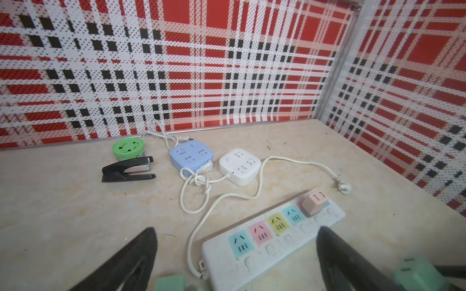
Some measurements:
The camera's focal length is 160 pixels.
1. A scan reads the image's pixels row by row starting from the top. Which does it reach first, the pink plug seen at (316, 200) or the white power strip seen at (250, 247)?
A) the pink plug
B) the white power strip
A
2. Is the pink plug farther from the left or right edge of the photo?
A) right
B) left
B
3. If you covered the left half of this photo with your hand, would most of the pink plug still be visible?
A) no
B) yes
B
